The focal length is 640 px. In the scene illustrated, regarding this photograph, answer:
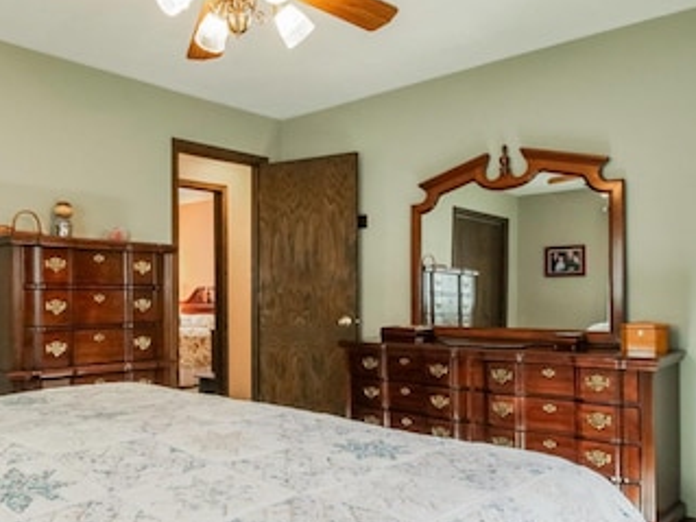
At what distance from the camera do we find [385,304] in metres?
4.39

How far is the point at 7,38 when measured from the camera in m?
3.26

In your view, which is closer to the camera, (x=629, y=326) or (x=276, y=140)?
(x=629, y=326)

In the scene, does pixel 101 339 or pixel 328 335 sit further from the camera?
pixel 328 335

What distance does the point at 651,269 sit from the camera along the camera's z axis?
3.50 m

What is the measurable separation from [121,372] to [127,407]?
1.40m

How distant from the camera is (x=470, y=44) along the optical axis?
146 inches

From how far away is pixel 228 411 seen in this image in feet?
6.18

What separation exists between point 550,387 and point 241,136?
2.74 m

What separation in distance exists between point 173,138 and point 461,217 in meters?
1.93

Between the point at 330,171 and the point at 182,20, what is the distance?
5.32 ft

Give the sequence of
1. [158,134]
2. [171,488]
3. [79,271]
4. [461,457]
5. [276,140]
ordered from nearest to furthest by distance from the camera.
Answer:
[171,488] → [461,457] → [79,271] → [158,134] → [276,140]

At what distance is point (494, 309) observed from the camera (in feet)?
12.8

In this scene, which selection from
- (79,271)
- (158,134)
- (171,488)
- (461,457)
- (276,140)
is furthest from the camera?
(276,140)

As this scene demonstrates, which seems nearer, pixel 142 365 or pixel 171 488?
pixel 171 488

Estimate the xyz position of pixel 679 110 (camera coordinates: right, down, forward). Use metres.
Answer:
(1.58, -0.72, 3.45)

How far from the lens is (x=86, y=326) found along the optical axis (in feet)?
10.1

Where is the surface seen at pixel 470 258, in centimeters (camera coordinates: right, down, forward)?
(71, 0, 405)

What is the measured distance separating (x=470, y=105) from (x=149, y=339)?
2.36 m

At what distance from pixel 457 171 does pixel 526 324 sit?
100 cm

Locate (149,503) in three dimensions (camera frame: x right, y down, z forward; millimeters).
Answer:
(-342, 416, 1045)

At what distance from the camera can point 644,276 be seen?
11.6 ft

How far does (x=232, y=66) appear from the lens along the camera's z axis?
384 centimetres
